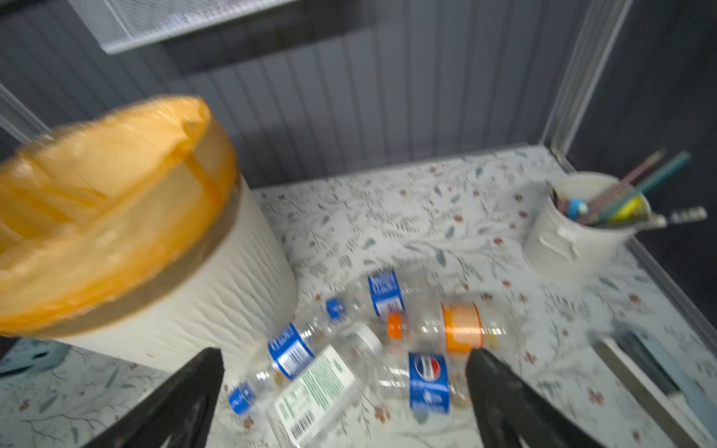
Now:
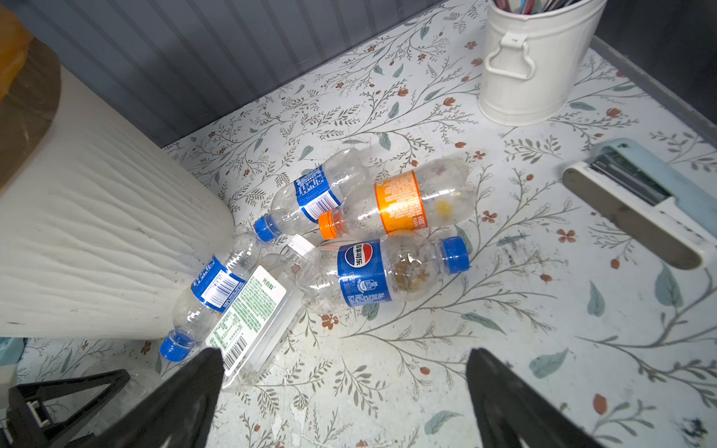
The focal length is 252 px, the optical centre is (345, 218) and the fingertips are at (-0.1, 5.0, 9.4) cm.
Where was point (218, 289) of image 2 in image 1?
[292, 357]
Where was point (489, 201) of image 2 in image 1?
[530, 343]
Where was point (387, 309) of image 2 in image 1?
[437, 419]
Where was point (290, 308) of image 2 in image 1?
[350, 392]
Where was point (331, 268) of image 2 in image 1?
[402, 372]
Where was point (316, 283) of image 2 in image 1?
[387, 381]
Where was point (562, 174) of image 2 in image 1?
[593, 340]
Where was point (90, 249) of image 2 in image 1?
[223, 309]
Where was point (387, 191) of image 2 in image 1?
[453, 317]
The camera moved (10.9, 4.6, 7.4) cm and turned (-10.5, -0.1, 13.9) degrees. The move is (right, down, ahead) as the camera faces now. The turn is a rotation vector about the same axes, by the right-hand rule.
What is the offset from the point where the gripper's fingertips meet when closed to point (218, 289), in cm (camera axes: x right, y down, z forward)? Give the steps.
Match in image 1: (292, 357)
Lens distortion: small
With the camera's turn undone = (292, 357) rotated by (10.5, 0.1, -13.9) degrees = (324, 310)
Shift in x = 324 - 218 = 106 px
Pixels from centre = 324 - 345 = -21 px
Depth = (focal length · move right - pixels from centre · move ahead) / shift = (252 · 10.9 - (-21) · 7.4) / 106 = (2746.8 - (-155.4)) / 106 = 2902.2 / 106 = 27.4 cm
Right of the camera ≈ -13.8 cm
Down from the camera ≈ 7.3 cm
Offset = (right, down, depth) - fingertips = (-13.8, 7.3, 27.4) - (-0.1, 5.0, 9.4) = (-13.7, 2.3, 18.0) cm
Would closing now pinch that exact spot? no
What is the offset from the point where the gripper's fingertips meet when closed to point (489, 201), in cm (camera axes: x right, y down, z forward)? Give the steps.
Match in image 1: (530, 343)
Lens distortion: small
With the camera's turn undone = (530, 343) rotated by (10.5, 0.1, -13.9) degrees = (539, 246)
Shift in x = 539 - 489 = 50 px
Pixels from centre = 539 - 345 = 194 px
Depth = (focal length · move right - pixels from centre · move ahead) / shift = (252 · 10.9 - 194 · 7.4) / 50 = (2746.8 - 1435.6) / 50 = 1311.2 / 50 = 26.2 cm
Right of the camera = (x - centre x) · depth / focal length = (489 - 345) · 26.2 / 252 = 15.0 cm
Down from the camera = (y - centre y) · depth / focal length = (201 - 218) · 26.2 / 252 = -1.8 cm
Offset = (right, down, depth) - fingertips = (15.0, -1.8, 26.2) - (-0.1, 5.0, 9.4) = (15.1, -6.8, 16.8) cm
Would closing now pinch that exact spot? no
